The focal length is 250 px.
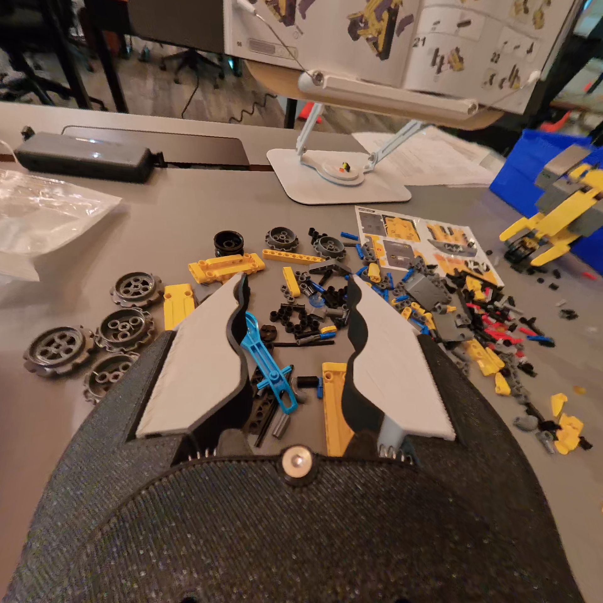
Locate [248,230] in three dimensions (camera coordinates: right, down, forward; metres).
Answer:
(-0.065, -0.088, 0.310)

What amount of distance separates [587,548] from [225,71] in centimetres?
440.6

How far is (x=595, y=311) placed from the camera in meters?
0.335

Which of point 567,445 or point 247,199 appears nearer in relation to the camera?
point 567,445

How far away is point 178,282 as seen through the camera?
24.4cm

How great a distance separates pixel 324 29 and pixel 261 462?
0.347 m

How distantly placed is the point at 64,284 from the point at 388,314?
10.63 inches

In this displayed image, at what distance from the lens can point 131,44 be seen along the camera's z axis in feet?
9.911

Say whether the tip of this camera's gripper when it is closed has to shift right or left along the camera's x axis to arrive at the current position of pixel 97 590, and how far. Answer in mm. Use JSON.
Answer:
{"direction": "left", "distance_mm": 30}

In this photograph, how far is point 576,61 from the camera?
1402 millimetres

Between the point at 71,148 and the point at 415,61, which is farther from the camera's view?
the point at 71,148

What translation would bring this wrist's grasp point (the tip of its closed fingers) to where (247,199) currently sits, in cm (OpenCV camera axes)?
(-7.4, -12.5, 19.5)

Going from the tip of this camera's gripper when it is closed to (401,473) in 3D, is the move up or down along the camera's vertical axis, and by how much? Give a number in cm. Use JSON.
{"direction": "down", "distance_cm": 4.9}

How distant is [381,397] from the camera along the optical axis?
0.069m

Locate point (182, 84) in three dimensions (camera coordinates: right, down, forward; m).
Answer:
(-1.218, -2.234, 2.598)

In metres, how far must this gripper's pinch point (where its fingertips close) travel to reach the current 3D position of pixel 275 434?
0.110

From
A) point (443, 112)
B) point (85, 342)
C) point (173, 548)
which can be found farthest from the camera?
point (443, 112)

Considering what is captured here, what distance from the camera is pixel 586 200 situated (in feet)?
1.006

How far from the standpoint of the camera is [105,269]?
9.34 inches

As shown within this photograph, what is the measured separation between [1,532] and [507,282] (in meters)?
0.502

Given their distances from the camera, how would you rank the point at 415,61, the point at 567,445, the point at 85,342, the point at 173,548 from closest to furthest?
the point at 173,548 → the point at 85,342 → the point at 567,445 → the point at 415,61

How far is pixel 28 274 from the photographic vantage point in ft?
0.603

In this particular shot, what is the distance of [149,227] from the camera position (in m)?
0.281

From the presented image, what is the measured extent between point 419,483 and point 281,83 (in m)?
0.339

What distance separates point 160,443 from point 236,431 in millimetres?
17

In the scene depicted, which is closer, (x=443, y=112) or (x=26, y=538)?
(x=26, y=538)

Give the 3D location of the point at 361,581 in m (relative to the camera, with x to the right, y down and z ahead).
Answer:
(0.009, 0.042, 0.038)
